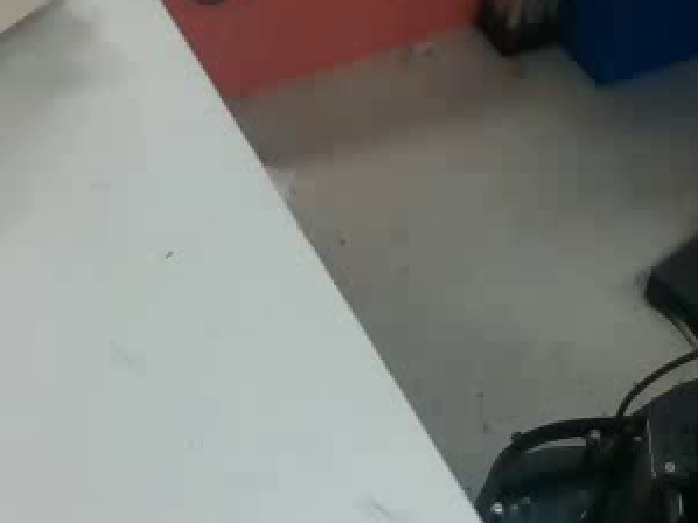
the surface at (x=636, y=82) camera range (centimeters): 156
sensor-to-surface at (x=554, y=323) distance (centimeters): 133
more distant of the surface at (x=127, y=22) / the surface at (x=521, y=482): surface at (x=521, y=482)
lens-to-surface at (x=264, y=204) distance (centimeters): 61
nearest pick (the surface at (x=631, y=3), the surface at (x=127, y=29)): surface at (x=127, y=29)
